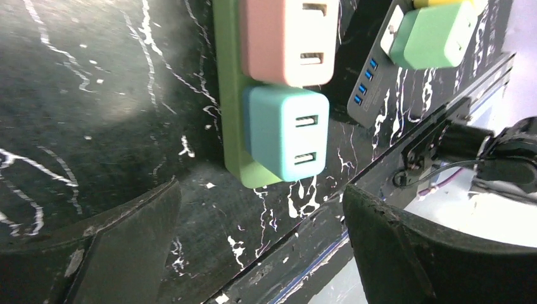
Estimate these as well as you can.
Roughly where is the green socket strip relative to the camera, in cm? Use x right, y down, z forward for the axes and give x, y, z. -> [-1.1, 0.8, 17.2]
